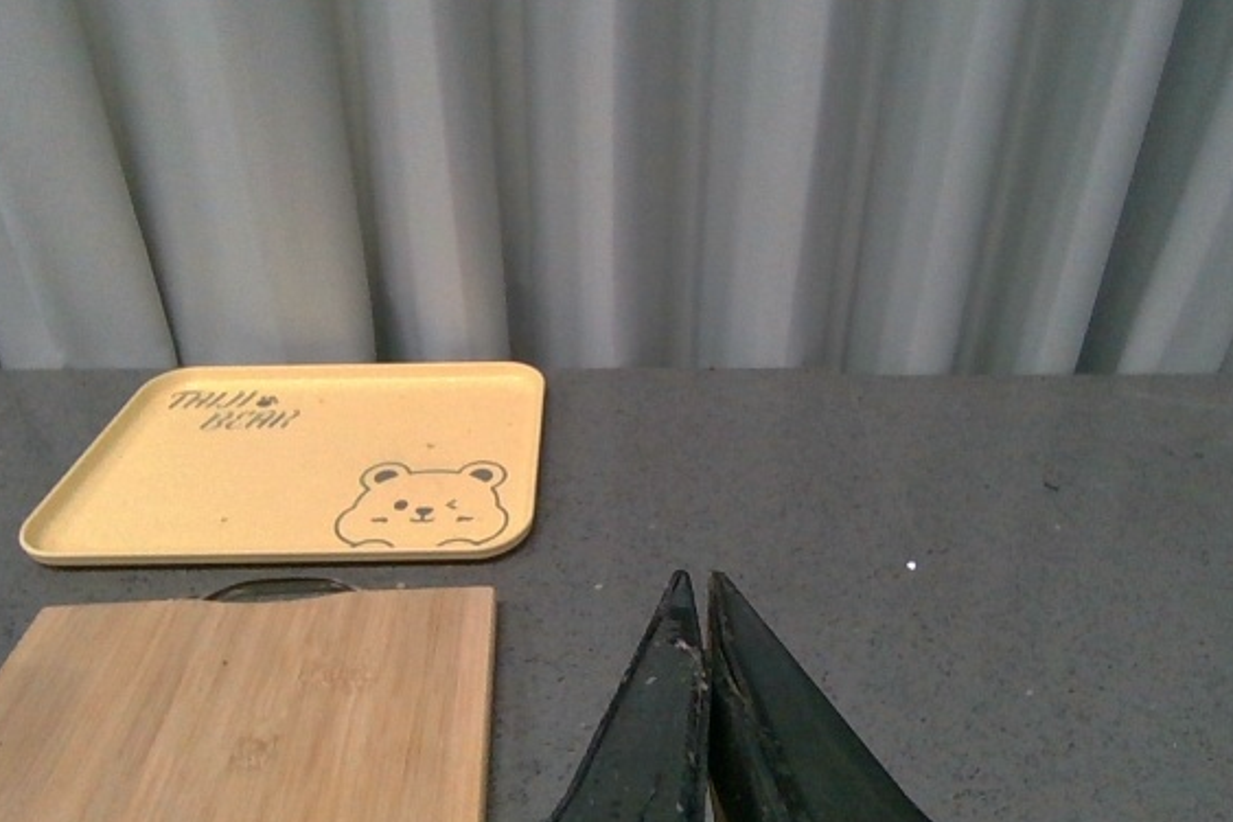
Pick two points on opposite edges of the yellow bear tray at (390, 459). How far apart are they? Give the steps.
True span ~ 31.7 cm
Opposite edges: (74, 468), (538, 460)
Apparent span = sqrt((538 - 74)**2 + (468 - 460)**2) = 464 px
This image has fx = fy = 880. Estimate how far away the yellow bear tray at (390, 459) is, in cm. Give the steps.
Depth = focal length * true span / apparent span = 880 * 31.7 / 464 = 60.1 cm
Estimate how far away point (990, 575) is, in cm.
49.8
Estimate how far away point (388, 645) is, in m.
0.431
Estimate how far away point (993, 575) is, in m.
0.498
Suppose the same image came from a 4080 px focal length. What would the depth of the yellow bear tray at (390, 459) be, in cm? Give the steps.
Depth = focal length * true span / apparent span = 4080 * 31.7 / 464 = 278.7 cm
